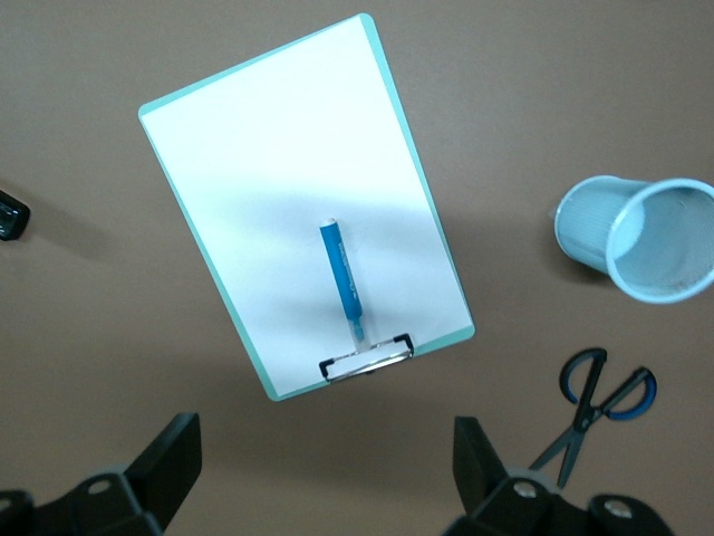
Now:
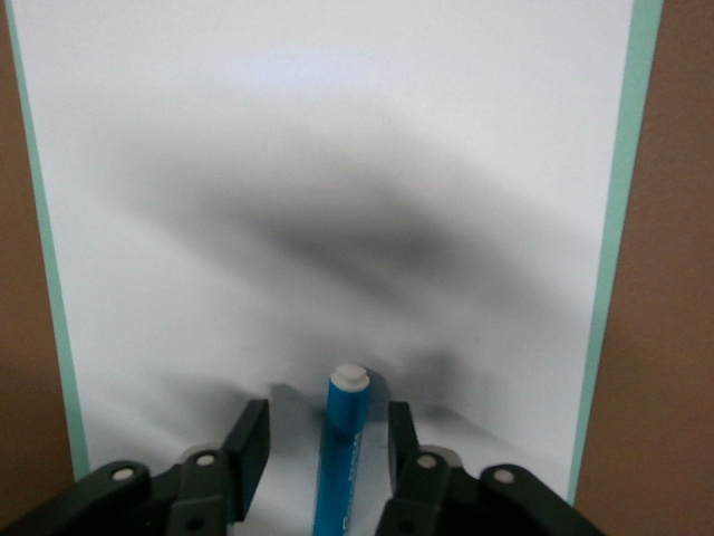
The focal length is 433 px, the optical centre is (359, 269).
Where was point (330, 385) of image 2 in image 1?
[320, 228]
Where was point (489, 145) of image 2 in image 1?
[339, 108]
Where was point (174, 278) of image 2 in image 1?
[243, 212]
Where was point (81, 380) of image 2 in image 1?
[222, 274]
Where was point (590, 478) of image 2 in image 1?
[448, 228]
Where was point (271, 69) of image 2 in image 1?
[248, 115]
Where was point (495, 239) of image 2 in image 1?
[359, 143]
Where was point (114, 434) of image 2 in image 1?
[243, 294]
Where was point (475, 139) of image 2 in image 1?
[333, 108]
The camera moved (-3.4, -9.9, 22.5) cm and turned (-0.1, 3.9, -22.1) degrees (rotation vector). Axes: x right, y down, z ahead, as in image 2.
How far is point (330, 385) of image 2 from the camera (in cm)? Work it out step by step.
In image 1: (320, 228)
Lens distortion: small
With the camera's turn undone = (320, 228) rotated by (0.1, -3.9, 22.1) degrees = (309, 210)
Disparity in y = 210 − 385 = -175 px
Pixels from centre = 210 − 269 = -59 px
Depth = (focal length × move down − pixels from centre × move ahead) ÷ disparity = (433 × (-9.9) − (-59) × 22.5) ÷ (-175) = (-4286.7 − (-1327.5)) ÷ (-175) = -2959.2 ÷ (-175) = 16.9 cm
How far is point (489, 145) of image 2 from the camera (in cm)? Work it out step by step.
In image 1: (339, 108)
Lens distortion: small
With the camera's turn undone = (339, 108) rotated by (0.1, -3.9, 22.1) degrees = (372, 106)
Disparity in x = 372 − 489 = -117 px
Pixels from centre = 372 − 359 = 13 px
Depth = (focal length × move right − pixels from centre × move ahead) ÷ disparity = (433 × (-3.4) − 13 × 22.5) ÷ (-117) = (-1472.2 − 292.5) ÷ (-117) = -1764.7 ÷ (-117) = 15.1 cm
